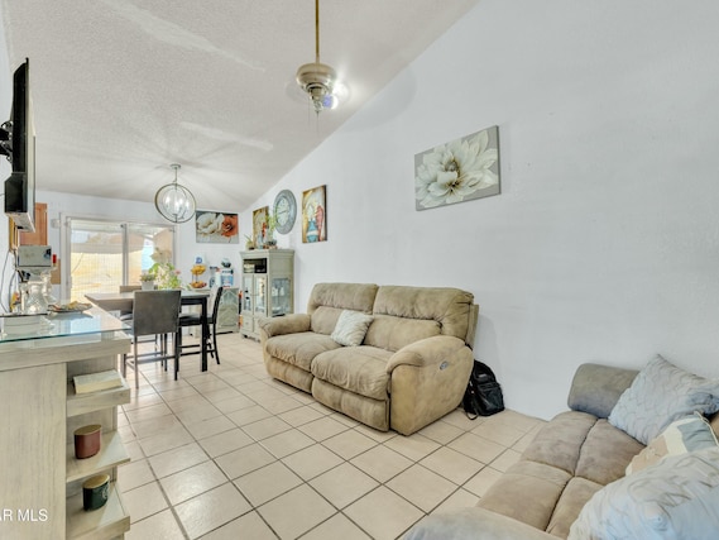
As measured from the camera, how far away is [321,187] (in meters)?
4.47

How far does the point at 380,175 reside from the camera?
12.0ft

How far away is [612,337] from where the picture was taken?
7.00ft

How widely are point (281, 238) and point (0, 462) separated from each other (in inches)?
173

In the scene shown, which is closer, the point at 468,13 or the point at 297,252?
the point at 468,13

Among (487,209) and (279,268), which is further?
(279,268)

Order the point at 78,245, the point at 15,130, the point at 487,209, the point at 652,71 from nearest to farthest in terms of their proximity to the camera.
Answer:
the point at 15,130, the point at 652,71, the point at 487,209, the point at 78,245

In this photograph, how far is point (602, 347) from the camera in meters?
2.17

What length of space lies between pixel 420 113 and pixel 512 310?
6.84 feet

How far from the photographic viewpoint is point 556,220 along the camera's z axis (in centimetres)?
238

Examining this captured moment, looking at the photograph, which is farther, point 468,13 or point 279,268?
point 279,268

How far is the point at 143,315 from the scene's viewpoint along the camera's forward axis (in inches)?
132

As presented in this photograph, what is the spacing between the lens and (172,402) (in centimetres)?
294

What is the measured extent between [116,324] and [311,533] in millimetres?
1315

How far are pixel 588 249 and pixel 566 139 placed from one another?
2.62 feet

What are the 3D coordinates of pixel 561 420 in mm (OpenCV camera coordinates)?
(1088, 808, 1759)

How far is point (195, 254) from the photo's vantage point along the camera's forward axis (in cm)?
625

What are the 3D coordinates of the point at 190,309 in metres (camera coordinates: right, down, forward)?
(-3.21, 0.74, 6.31)

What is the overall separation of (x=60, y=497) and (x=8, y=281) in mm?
2060

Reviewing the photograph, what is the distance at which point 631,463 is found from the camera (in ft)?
4.01

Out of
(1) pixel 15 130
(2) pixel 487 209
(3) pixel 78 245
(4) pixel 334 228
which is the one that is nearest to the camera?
(1) pixel 15 130

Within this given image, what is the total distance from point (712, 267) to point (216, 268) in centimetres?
658

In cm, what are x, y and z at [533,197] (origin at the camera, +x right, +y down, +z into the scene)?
(133, -55, 249)
